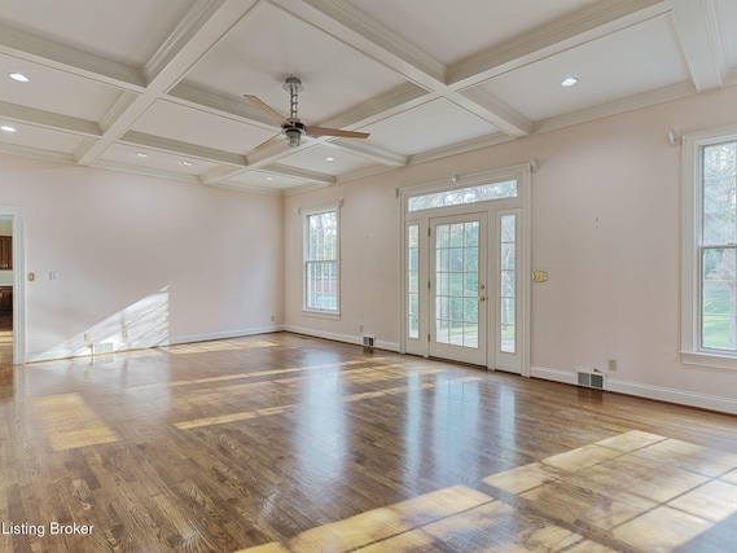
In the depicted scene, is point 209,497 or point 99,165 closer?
point 209,497

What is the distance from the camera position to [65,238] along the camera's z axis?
590 centimetres

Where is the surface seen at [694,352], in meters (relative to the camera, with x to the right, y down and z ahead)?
(2.97, 0.70, 3.78)

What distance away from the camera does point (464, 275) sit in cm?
557

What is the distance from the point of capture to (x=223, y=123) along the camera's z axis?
4754mm

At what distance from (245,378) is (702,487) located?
4180 millimetres

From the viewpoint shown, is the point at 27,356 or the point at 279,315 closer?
the point at 27,356

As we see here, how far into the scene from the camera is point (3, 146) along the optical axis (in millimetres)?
5363

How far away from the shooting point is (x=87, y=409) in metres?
3.73

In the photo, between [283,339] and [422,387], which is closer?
[422,387]

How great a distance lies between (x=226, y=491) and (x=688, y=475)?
9.14 feet

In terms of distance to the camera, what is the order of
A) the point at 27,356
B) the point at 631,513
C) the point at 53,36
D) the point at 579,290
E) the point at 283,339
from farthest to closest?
the point at 283,339 > the point at 27,356 > the point at 579,290 > the point at 53,36 > the point at 631,513

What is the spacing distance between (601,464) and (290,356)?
4309 mm

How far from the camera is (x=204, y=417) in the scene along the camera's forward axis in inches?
140

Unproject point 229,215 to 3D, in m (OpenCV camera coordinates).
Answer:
(-2.61, -1.15, 7.70)

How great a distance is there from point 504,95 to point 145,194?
18.6 ft

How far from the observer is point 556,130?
4.67m

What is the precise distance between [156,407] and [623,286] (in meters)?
4.73

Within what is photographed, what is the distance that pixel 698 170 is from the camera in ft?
12.4

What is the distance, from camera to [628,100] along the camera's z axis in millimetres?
4089

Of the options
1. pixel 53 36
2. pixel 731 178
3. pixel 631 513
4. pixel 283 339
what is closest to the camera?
pixel 631 513

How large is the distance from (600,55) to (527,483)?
10.6 feet

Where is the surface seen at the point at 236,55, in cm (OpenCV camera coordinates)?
(-106, -177, 327)
